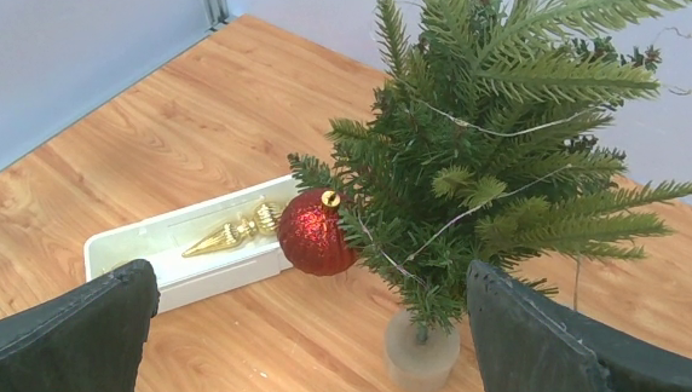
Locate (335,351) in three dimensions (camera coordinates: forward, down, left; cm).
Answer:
(55.2, 16.7, 1.1)

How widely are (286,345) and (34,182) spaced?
456 millimetres

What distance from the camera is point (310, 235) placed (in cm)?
32.0

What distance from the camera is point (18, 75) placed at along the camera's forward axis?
30.66 inches

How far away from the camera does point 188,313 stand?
58.5 centimetres

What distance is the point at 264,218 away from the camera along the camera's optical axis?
0.631 metres

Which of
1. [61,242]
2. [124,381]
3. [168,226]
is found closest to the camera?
[124,381]

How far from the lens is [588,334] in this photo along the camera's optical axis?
3.55 inches

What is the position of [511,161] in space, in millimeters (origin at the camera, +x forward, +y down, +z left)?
(268, -17, -84)

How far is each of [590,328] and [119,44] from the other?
37.74 inches

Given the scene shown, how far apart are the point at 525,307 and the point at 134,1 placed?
0.943 meters

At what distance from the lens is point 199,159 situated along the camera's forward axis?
2.449 feet

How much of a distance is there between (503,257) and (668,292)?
1.222 ft

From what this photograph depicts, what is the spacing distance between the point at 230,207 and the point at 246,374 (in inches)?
7.84

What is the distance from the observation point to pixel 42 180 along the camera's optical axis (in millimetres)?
729

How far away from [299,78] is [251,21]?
20.6cm

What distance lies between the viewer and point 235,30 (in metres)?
0.958

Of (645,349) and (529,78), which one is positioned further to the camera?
(529,78)

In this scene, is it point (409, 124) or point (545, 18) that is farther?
point (409, 124)

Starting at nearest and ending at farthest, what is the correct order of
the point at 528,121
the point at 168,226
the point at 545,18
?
the point at 545,18 → the point at 528,121 → the point at 168,226

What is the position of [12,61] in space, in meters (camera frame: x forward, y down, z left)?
(0.763, -0.203, 0.501)

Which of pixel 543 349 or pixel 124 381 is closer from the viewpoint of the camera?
pixel 543 349

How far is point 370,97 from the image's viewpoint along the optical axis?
81.9 centimetres
